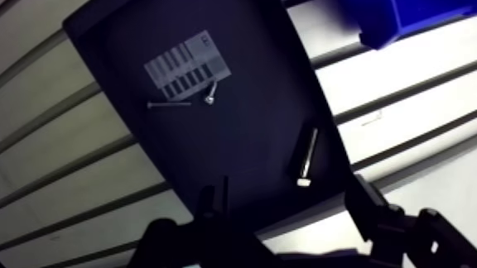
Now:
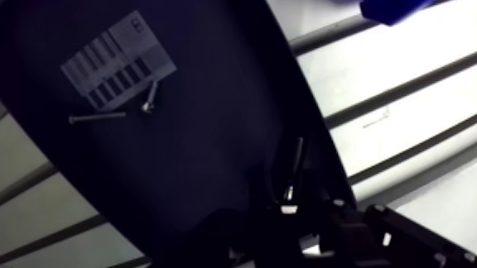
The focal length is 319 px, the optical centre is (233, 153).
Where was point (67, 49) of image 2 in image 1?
[151, 53]
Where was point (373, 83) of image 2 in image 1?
[369, 91]
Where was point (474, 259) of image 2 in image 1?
on the gripper
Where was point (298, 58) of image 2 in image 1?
[316, 71]
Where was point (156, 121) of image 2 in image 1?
[212, 111]
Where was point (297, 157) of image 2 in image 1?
[312, 143]
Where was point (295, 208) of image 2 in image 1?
[308, 181]
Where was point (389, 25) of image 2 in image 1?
[377, 50]
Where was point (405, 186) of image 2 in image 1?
[396, 175]
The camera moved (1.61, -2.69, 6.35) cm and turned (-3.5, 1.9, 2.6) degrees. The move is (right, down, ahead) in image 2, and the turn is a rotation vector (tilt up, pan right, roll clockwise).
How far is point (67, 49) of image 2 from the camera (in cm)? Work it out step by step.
Same point in image 1: (151, 53)
Lens distortion: too large to triangulate
Estimated depth ≈ 13.7 cm
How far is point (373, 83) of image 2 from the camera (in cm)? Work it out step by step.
Same point in image 1: (369, 91)
Lens distortion: too large to triangulate
Estimated depth ≈ 16.8 cm
